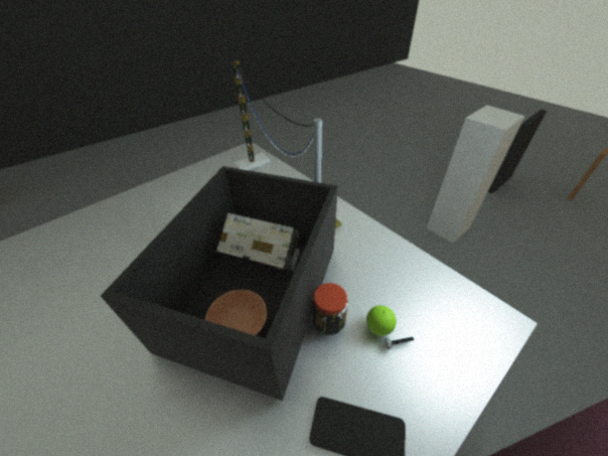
The bowl located at (239, 311) — depth? Reply in plain English.
=> From the viewpoint of this photo, the bowl located at (239, 311) is 70.2 cm away.
Tell me how far into the scene point (253, 315) sits, measured from the camera. Reply in plain English.
=> In camera coordinates, point (253, 315) has a depth of 69.3 cm.
What's the distance to the box located at (259, 241) from the camera position? Reply in plain English.
=> By my estimate, the box located at (259, 241) is 69.7 cm from the camera.
Is it point (73, 295) or the phone located at (358, 433) that's closer to the camera? Reply in plain English.
=> Of point (73, 295) and the phone located at (358, 433), the shallower in depth is the phone located at (358, 433).
